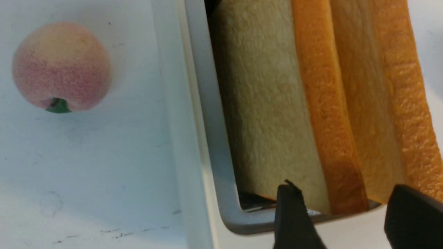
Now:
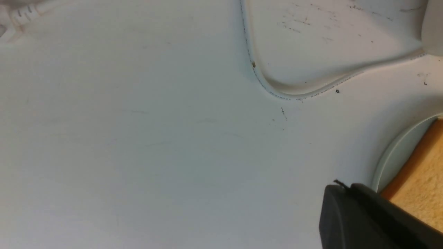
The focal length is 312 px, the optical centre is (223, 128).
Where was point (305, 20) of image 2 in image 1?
out of view
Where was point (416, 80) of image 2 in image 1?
out of view
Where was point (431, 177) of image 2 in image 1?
out of view
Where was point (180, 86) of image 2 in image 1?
out of view
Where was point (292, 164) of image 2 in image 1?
out of view
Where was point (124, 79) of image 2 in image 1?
out of view
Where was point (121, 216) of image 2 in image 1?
out of view
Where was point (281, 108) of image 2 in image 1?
out of view
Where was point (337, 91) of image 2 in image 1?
out of view
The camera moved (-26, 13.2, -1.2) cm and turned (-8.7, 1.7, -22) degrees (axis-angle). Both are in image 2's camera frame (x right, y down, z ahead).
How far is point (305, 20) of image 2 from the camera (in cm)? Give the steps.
In image 1: out of view, so can't triangulate
Depth ≈ 31.0 cm
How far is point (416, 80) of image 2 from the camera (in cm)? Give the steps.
In image 1: out of view, so can't triangulate
Depth ≈ 33.8 cm
